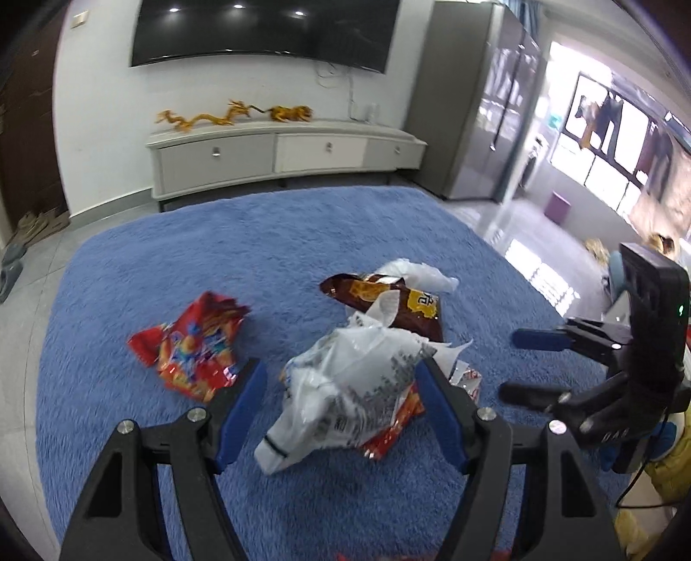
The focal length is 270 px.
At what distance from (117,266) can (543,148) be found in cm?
421.1

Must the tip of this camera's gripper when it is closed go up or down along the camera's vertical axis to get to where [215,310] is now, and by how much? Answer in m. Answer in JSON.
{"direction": "up", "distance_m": 0.023}

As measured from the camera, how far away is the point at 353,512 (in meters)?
0.11

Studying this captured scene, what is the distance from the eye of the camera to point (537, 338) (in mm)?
189

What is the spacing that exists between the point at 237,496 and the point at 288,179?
170.5cm

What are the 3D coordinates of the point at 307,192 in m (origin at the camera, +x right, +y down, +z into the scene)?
(-0.050, -0.143, 0.365)

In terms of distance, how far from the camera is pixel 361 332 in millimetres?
121

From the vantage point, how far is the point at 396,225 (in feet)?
1.14

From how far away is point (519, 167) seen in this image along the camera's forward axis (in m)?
2.06

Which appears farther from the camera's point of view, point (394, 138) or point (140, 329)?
point (394, 138)

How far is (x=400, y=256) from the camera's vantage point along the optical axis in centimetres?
29.6

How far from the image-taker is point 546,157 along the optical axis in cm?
258.7

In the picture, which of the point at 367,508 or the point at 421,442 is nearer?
the point at 367,508

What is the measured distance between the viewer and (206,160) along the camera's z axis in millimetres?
1025

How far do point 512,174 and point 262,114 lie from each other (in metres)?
2.32

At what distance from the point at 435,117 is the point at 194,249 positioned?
206.5 centimetres

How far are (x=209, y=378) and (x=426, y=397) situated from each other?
0.12 metres

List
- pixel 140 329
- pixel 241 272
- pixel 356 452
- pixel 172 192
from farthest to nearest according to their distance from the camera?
pixel 172 192
pixel 241 272
pixel 140 329
pixel 356 452

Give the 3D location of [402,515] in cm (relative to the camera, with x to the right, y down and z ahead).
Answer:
(3.6, 13.4, 11.3)

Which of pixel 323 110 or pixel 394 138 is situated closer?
pixel 323 110

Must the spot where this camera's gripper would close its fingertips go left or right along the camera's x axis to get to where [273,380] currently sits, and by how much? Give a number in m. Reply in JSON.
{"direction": "left", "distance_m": 0.046}

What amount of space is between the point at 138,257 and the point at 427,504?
0.34 metres

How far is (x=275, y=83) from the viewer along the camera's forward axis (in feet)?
3.76

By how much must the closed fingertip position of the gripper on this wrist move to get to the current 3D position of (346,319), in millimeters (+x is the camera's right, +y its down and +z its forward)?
(4, -11, 87)

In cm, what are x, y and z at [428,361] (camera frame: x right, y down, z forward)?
(3.7, 3.0, 10.6)

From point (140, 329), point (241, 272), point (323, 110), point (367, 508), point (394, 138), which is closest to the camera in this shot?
point (367, 508)

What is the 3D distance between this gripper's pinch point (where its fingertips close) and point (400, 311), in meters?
0.08
